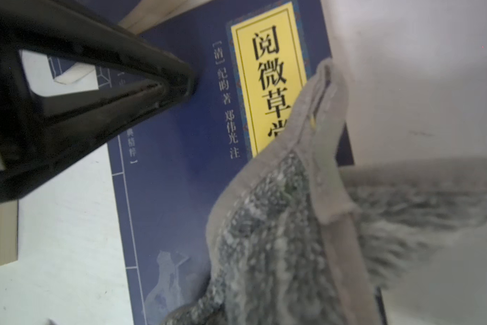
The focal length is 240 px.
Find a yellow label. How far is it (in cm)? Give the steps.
Position in the image: (267, 45)
Edge pixels: (240, 84), (305, 73)
Size in the image = √((305 − 240)² + (84 − 73)²) = 66 px
Real size ≈ 3.2 cm
Depth = focal length × real size ÷ size in the image = 240 × 3.2 ÷ 66 = 11.6 cm
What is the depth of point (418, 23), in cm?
9.8
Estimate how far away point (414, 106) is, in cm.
10.0
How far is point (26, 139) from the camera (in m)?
0.08
